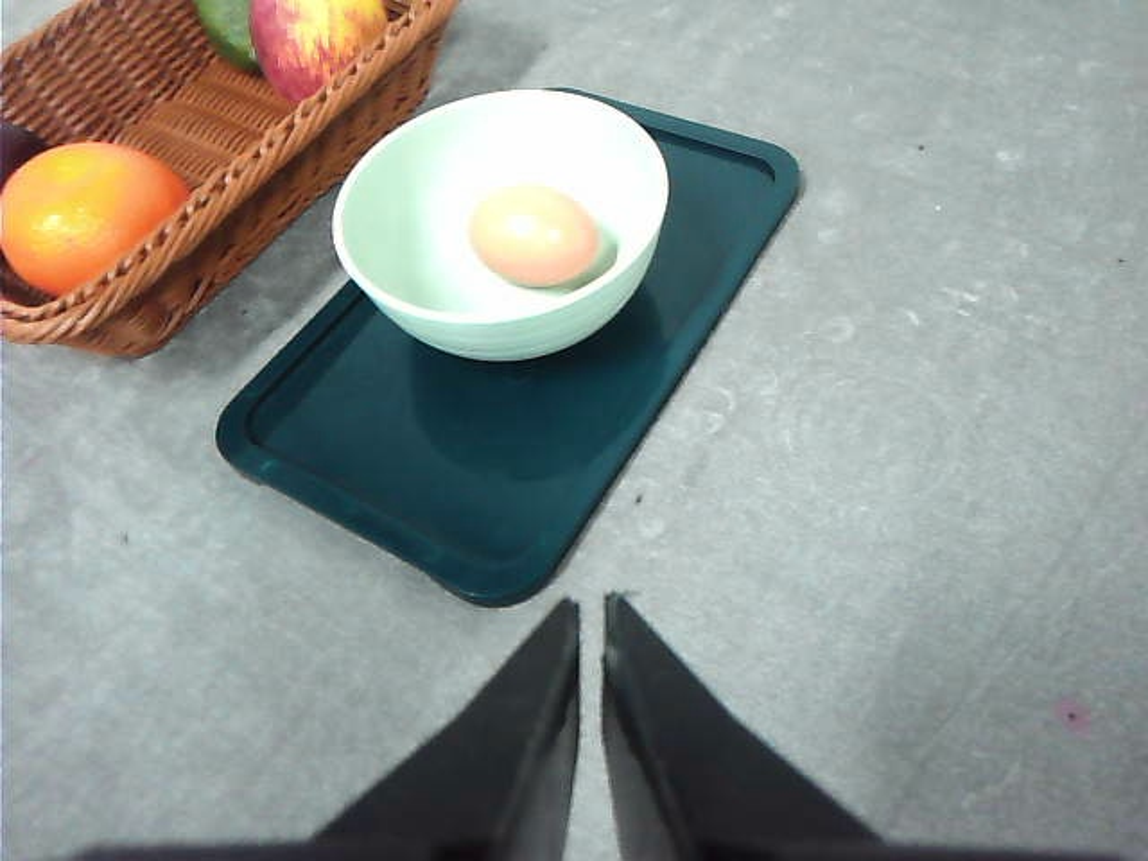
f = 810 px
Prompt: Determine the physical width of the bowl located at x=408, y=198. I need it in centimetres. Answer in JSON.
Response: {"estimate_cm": 12.7}

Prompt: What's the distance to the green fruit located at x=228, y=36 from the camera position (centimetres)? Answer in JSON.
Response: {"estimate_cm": 44.0}

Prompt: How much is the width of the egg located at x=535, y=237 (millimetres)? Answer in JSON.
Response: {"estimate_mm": 56}

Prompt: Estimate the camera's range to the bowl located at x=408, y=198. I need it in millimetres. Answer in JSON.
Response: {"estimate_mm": 356}

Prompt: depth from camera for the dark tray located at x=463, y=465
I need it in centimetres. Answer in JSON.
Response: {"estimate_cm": 32.4}

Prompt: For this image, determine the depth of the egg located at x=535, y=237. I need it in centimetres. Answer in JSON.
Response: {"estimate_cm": 33.8}

